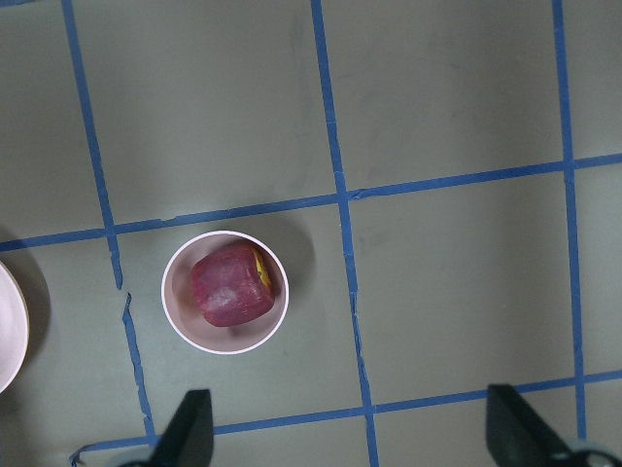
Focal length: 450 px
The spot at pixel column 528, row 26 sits 44.0 cm from the camera.
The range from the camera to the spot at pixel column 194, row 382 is 49.2 cm.
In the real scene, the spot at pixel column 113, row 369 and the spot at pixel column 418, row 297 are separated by 33.7 cm, point to point.
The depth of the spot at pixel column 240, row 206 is 46.4 cm.
